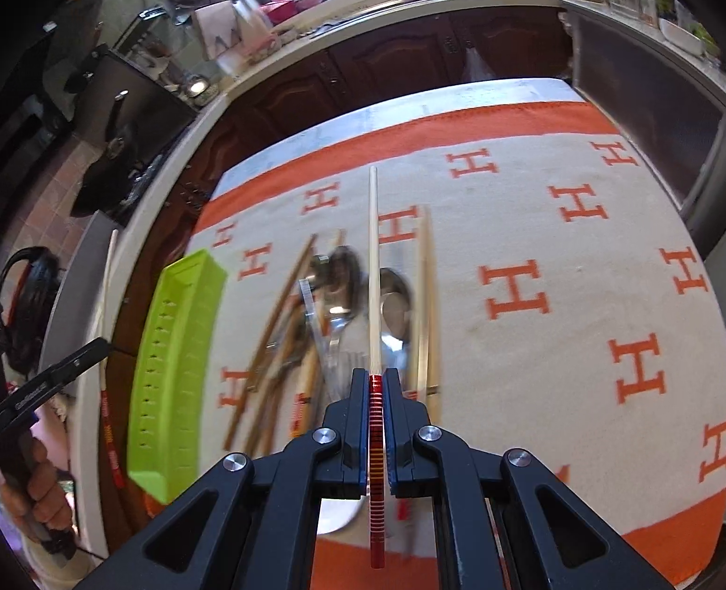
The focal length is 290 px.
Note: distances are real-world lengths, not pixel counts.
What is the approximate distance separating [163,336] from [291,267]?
0.747 ft

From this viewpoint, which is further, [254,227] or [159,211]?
[159,211]

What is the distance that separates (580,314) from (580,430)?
0.268ft

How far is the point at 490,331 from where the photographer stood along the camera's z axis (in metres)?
0.188

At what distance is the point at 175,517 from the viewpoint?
0.041m

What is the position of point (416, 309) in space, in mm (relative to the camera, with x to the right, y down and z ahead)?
(41, 11, 217)

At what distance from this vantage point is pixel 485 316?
0.194 meters

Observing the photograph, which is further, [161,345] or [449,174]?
[161,345]

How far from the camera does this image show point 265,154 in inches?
19.11

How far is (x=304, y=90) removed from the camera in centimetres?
73.1

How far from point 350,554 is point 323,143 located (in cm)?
50.1

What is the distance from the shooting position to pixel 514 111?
0.276 metres

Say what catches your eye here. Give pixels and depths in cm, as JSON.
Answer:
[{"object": "tray", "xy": [177, 362], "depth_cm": 25.3}]

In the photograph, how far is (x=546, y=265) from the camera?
0.189 metres

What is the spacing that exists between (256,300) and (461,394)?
0.228 m

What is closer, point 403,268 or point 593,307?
point 593,307

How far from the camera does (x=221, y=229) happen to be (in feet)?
1.346

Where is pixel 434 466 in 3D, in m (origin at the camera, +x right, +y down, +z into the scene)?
(0.019, 0.047, 0.067)
